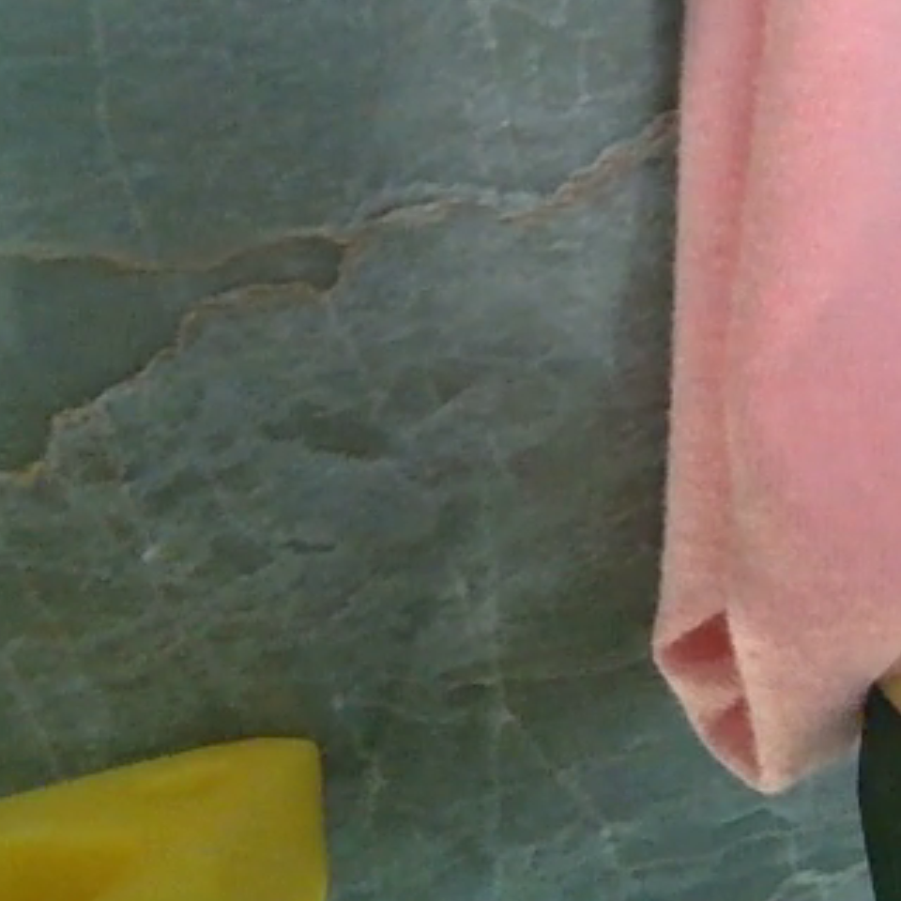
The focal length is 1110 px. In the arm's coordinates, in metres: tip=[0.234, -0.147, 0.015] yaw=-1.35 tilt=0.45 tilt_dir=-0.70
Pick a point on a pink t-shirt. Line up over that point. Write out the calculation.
Pink t-shirt: at (770, 682)
Where the gripper would land: (562, 707)
Error right in the image ≈ 0.017 m
Error up in the image ≈ 0.002 m
Image right, in the arm's axes = (cos(yaw), sin(yaw)) = (cos(-1.35), sin(-1.35)) = (0.219, -0.976)
Image up, in the arm's axes = (-sin(yaw), cos(yaw)) = (0.976, 0.219)
Move = error right × image right + error up × image up = 0.017 × (0.219, -0.976) + 0.002 × (0.976, 0.219) = (0.006, -0.016) m
Goal = tip + move = (0.234, -0.147) + (0.006, -0.016) = (0.240, -0.163) m
Length of the move = √(0.006² + (-0.016)²) = 0.017 m
Lined up before moving (within 0.02 m)? 0.017 < 0.02, so yes
